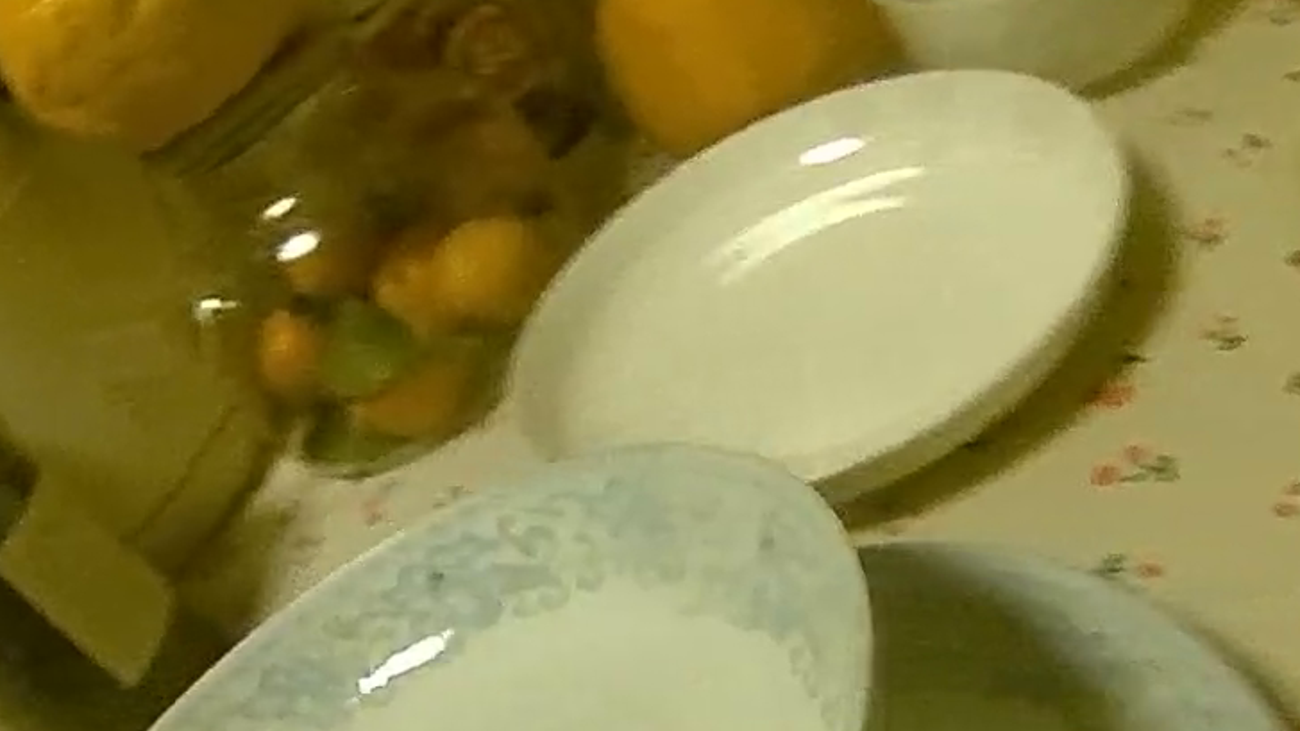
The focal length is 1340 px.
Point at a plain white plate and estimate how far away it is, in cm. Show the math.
Location: (819, 268)
Opposite edges: (545, 455), (1121, 145)
Size in the image = sqrt((1121 - 545)^2 + (455 - 145)^2) = 654 px
True size: about 16.4 cm
Depth = focal length * true size / size in the image = 1340 * 16.4 / 654 = 33.6 cm
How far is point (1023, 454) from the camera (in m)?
0.286
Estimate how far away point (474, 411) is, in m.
0.397
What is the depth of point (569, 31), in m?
0.463
